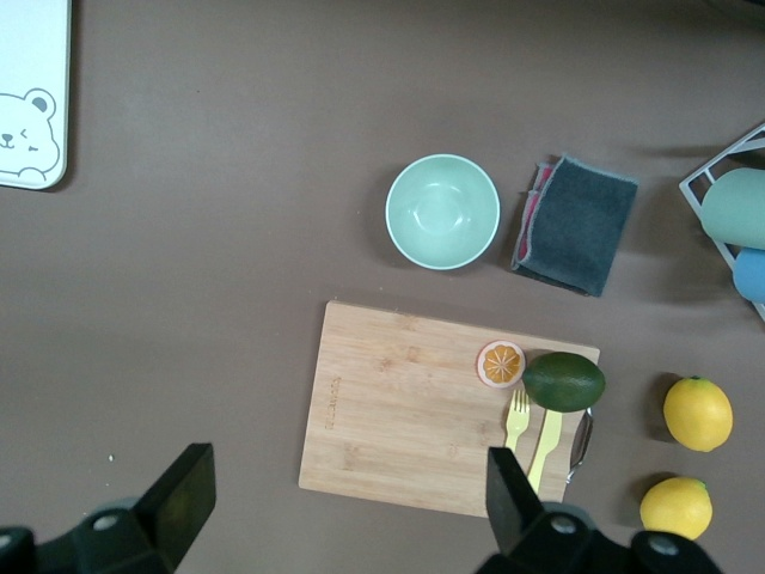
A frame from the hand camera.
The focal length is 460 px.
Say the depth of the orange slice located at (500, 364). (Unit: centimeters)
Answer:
It's about 54.5cm away.
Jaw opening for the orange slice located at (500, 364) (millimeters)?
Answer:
Best guess: 58mm.
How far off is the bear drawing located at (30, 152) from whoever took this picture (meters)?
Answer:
It's 0.526m away.
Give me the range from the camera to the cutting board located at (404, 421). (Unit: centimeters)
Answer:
Estimated at 56.0cm.
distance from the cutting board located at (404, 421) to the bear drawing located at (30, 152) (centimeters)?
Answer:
Around 53.6cm.
